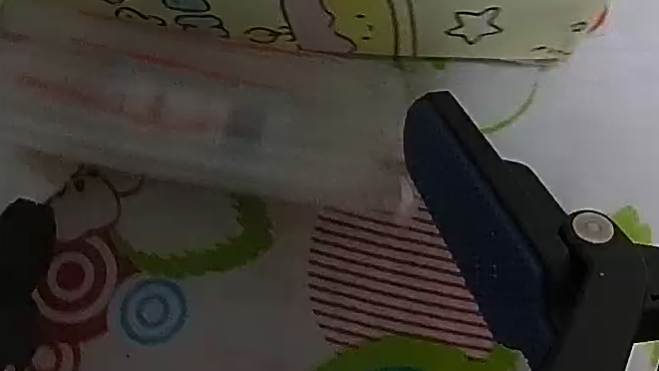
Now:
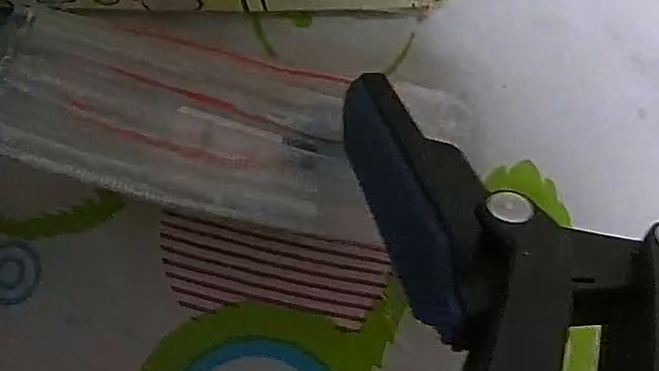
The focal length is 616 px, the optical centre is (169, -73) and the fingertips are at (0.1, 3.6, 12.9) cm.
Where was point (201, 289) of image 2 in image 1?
[346, 325]
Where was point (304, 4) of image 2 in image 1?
[449, 52]
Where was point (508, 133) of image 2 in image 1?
[612, 178]
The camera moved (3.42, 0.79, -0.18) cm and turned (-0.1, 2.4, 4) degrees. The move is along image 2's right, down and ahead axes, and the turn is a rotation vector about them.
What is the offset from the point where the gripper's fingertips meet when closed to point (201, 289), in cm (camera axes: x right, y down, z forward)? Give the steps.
Match in image 1: (346, 325)
Lens distortion: too large to triangulate
Estimated depth ≈ 11.7 cm
Right of the camera ≈ 0.7 cm
Down from the camera ≈ 7.9 cm
From the fingertips = (right, down, depth) - fingertips = (0.7, 7.9, 11.7) - (0.1, 3.6, 12.9) = (0.6, 4.3, -1.2) cm
Between the fingers? no
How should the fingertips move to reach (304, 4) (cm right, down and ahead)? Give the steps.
Match in image 1: (449, 52)
Lens distortion: too large to triangulate
Estimated depth ≈ 14.7 cm
Right of the camera = (x - centre x) · depth / focal length = (304 - 169) · 14.7 / 616 = 3.2 cm
Down from the camera = (y - centre y) · depth / focal length = (4 - (-73)) · 14.7 / 616 = 1.8 cm
From the fingertips = (right, down, depth) - fingertips = (3.2, 1.8, 14.7) - (0.1, 3.6, 12.9) = (3.1, -1.8, 1.8) cm
Between the fingers? no
